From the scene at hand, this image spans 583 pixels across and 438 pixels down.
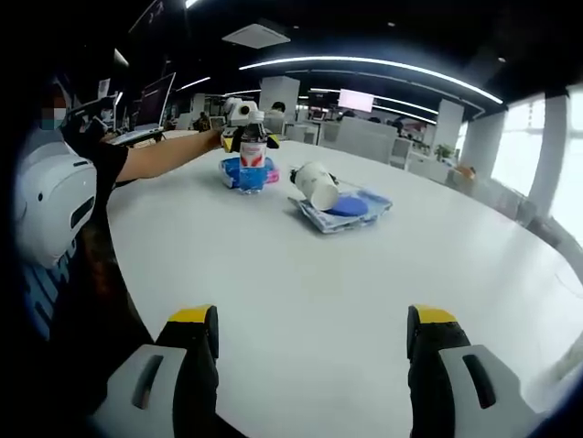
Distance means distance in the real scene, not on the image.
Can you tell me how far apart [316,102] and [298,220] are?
12.504 ft

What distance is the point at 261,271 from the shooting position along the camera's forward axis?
23.0 centimetres

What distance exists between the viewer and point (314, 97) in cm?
333.0

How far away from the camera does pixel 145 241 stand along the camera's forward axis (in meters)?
0.248

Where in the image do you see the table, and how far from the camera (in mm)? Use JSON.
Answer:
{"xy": [300, 274], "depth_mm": 231}

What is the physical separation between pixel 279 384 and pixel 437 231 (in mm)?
440

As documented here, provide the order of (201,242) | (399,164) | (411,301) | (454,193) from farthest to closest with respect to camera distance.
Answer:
1. (399,164)
2. (454,193)
3. (201,242)
4. (411,301)

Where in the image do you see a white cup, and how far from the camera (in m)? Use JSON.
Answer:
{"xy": [317, 184], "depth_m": 0.328}

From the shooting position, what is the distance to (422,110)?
12.959ft

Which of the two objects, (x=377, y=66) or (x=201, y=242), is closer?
(x=201, y=242)

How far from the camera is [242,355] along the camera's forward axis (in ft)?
0.446

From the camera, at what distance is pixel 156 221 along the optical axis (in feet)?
0.984

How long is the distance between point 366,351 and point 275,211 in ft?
0.923

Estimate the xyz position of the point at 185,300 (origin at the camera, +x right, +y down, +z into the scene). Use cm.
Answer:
(-11.8, 8.8, 17.7)

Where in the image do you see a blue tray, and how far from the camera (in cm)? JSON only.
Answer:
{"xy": [350, 210], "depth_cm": 35.2}

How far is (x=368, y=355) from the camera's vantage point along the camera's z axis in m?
0.138

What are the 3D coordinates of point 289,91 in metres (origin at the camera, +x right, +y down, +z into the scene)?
(-0.119, -3.775, 4.842)

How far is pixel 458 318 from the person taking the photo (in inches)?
6.21

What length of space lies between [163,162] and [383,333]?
55.7 centimetres

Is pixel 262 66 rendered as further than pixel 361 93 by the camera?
Yes

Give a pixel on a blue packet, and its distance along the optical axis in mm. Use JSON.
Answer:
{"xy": [234, 172], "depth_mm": 436}
